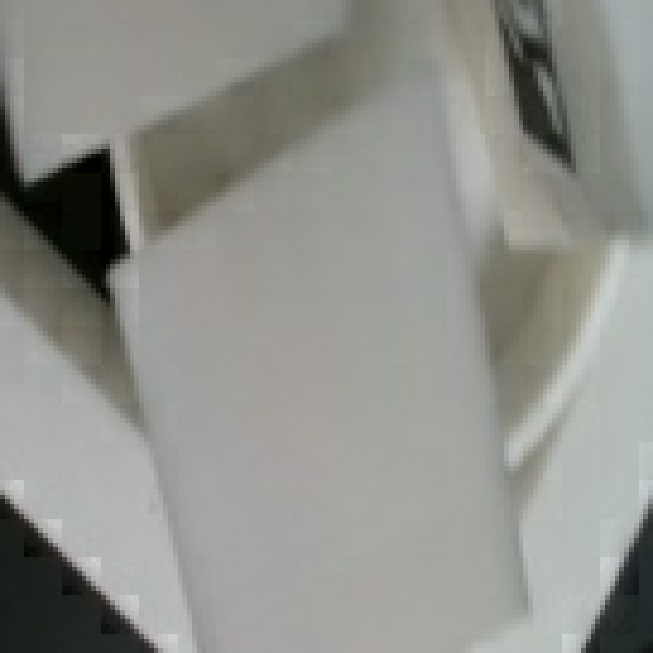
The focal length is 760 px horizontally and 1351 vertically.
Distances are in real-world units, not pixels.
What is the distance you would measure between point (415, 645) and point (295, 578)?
0.054 ft

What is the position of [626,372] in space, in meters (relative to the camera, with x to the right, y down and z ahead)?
(0.059, 0.005, 0.156)

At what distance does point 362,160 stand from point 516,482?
81mm

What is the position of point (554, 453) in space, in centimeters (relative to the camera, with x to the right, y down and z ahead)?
(4.5, 1.4, 15.7)

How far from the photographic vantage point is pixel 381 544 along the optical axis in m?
0.099

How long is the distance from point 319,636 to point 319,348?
0.071ft

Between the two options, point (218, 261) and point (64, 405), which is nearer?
point (218, 261)

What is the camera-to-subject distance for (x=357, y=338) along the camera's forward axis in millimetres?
95

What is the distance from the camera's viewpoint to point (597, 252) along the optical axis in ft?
0.500

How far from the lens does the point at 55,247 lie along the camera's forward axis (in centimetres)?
16.5

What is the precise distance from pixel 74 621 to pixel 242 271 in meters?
0.111

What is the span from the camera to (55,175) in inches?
6.45

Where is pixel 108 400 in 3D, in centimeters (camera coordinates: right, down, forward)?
(-4.2, 0.8, 14.4)

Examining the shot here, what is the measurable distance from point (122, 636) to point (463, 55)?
110 millimetres

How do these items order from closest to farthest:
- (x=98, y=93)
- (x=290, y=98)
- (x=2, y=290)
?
(x=98, y=93) → (x=2, y=290) → (x=290, y=98)

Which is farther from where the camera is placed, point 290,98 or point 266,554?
point 290,98

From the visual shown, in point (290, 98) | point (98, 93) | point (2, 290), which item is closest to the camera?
point (98, 93)

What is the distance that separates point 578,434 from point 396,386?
0.241 feet

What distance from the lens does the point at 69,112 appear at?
8.9 centimetres

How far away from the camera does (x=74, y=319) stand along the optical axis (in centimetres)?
15.3

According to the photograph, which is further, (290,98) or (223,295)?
(290,98)

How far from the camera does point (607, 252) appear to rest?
0.150 metres

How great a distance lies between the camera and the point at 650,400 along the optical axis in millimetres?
158
